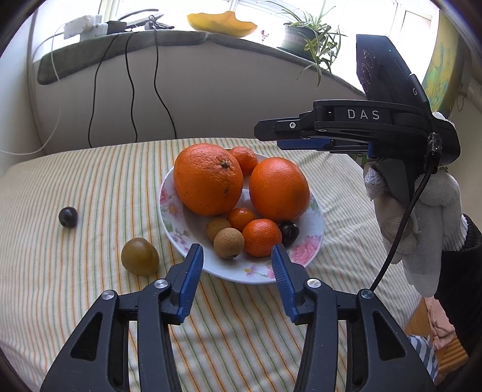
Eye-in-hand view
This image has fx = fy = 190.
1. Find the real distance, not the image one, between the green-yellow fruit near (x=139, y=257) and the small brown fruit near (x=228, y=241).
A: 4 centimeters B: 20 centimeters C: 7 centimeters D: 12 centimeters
C: 7 centimeters
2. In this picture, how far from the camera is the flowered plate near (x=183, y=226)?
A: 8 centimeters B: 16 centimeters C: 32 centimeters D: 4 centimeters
B: 16 centimeters
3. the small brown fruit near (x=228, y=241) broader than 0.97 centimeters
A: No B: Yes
B: Yes
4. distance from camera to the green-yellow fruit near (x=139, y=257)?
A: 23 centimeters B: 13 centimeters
B: 13 centimeters
